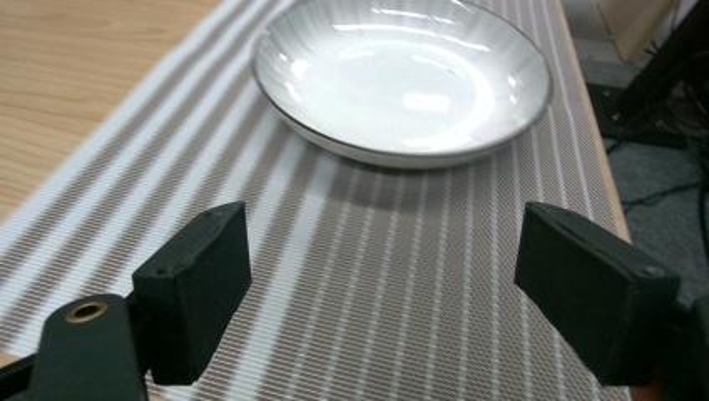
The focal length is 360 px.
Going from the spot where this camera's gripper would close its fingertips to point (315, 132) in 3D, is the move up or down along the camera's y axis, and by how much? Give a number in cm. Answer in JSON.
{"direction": "up", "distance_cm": 4.0}

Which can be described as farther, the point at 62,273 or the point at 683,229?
the point at 683,229

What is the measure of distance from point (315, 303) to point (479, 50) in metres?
0.215

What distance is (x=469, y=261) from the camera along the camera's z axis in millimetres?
174

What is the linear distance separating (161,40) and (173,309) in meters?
0.291

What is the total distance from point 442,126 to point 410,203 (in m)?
0.064

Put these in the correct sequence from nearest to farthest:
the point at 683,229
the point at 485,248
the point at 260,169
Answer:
the point at 485,248, the point at 260,169, the point at 683,229

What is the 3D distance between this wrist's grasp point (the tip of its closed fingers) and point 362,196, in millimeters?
84

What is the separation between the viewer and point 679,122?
124.9 cm

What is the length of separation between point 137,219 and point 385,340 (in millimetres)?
135

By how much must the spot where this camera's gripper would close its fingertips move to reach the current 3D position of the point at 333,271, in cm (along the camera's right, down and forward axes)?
(-1.8, 2.6, 5.6)

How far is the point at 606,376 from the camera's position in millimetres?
67

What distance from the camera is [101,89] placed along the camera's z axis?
0.804 feet

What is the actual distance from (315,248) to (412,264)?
0.047 meters

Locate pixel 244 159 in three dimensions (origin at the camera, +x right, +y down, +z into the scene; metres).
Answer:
(-0.062, -0.023, 0.209)

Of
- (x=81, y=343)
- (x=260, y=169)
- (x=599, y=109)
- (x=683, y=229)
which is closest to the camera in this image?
(x=81, y=343)

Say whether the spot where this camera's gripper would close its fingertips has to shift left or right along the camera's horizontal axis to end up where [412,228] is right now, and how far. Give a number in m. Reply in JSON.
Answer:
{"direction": "right", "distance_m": 0.021}

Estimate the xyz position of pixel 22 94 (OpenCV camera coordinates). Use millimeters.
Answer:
(-219, -70, 239)

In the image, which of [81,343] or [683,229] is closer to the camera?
[81,343]

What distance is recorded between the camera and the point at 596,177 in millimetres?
210

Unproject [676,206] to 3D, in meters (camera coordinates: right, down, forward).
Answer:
(0.941, 0.018, 1.051)

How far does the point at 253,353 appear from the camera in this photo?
0.145 meters

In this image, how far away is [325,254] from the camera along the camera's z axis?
173mm

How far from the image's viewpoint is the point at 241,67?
0.265 m

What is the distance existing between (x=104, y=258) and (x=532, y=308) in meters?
0.197

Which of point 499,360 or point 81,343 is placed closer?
point 81,343

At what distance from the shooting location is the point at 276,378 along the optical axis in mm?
140
